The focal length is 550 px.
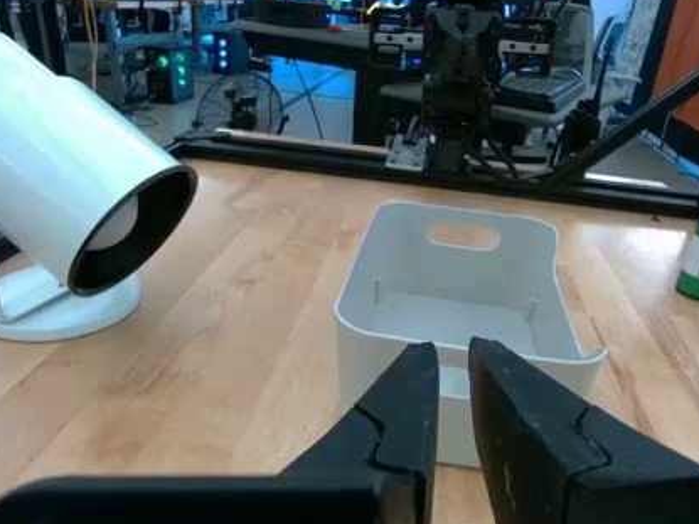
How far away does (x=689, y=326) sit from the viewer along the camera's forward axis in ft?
1.450

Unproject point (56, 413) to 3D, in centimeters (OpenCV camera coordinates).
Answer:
(-16.5, 8.6, 32.4)

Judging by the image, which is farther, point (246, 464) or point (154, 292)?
point (154, 292)

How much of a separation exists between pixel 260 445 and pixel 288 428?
0.065ft

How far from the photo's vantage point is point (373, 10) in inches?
21.08

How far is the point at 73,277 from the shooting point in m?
0.343

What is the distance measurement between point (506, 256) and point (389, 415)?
0.377m

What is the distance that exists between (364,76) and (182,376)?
92.7 cm

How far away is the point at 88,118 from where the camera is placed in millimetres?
351

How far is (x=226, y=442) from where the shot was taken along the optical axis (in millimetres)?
309

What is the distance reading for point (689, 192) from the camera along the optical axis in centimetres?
73.3

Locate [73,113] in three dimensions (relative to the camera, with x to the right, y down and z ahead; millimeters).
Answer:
(-168, -91, 347)

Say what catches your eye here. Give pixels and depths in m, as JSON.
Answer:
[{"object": "large white cylinder", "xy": [24, 169], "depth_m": 0.330}, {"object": "grey tray", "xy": [470, 287], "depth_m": 0.446}]

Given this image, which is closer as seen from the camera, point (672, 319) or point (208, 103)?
point (672, 319)

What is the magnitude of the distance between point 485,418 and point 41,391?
326 millimetres

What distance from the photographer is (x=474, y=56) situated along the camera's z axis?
50.1 centimetres

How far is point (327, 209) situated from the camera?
63.7 centimetres

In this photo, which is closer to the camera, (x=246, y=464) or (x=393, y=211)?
(x=246, y=464)
